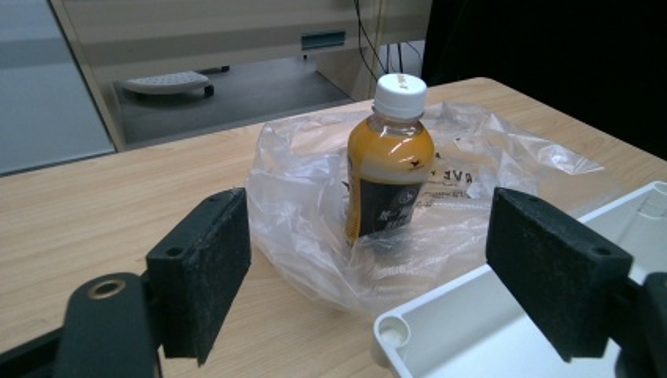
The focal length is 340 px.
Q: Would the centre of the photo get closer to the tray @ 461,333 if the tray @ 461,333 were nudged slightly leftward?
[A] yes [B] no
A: A
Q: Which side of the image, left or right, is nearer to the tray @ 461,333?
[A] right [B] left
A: A
